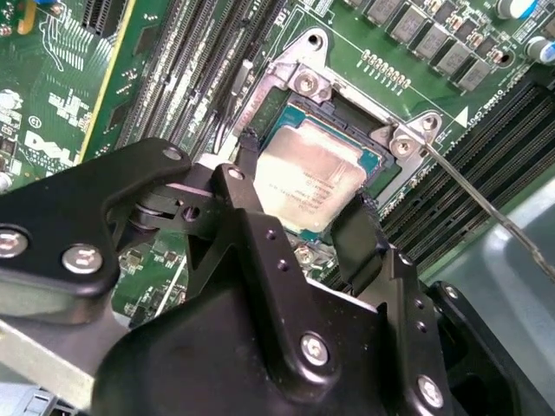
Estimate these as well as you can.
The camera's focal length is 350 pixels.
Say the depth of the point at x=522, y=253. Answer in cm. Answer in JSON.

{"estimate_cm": 14.9}

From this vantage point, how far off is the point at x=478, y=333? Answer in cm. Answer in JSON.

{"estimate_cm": 9.8}

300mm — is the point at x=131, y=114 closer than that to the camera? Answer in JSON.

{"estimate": true}

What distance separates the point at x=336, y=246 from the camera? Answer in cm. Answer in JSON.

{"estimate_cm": 14.2}

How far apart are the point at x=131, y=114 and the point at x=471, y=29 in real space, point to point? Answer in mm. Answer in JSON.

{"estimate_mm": 128}

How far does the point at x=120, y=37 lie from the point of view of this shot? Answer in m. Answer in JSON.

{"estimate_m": 0.094}

